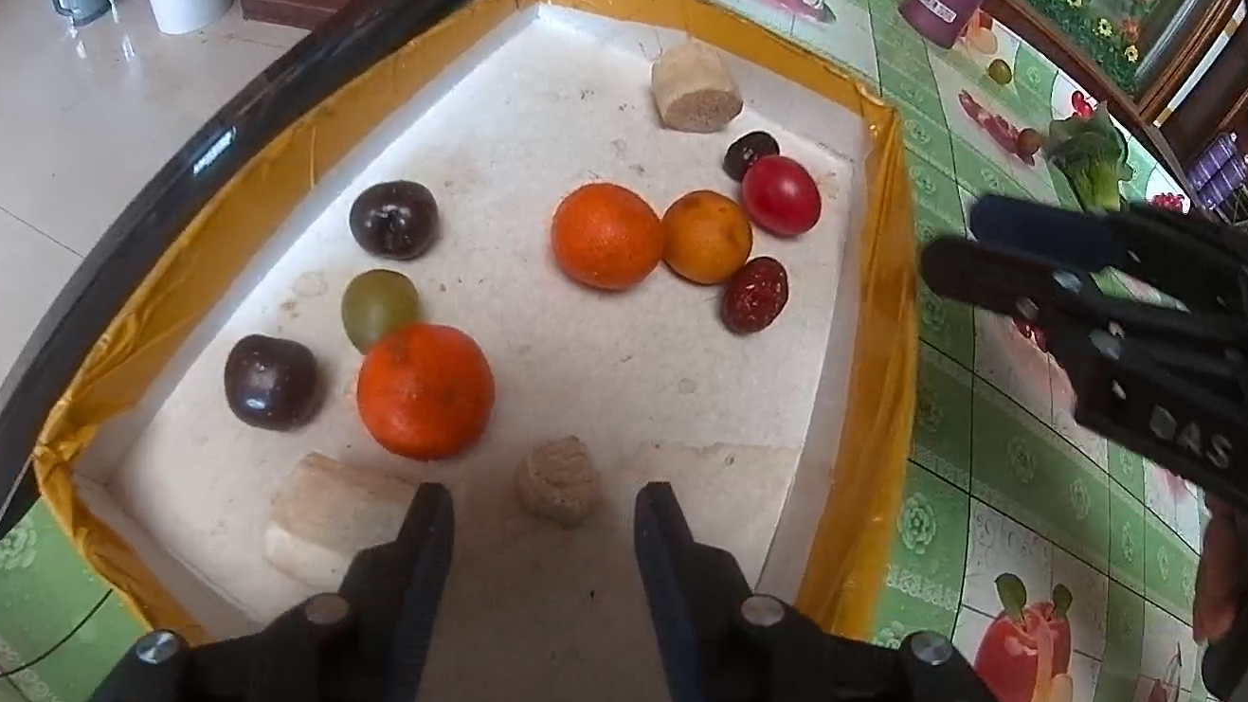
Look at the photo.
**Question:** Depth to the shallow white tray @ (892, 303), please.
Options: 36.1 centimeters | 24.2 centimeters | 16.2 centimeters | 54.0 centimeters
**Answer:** 16.2 centimeters

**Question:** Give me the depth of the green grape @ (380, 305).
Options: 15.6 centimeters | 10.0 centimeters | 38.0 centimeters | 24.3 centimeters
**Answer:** 15.6 centimeters

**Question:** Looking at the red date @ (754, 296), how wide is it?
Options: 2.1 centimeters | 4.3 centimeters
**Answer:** 2.1 centimeters

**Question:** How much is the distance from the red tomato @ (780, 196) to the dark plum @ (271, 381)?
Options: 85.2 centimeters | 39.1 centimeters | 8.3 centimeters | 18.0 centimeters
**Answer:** 18.0 centimeters

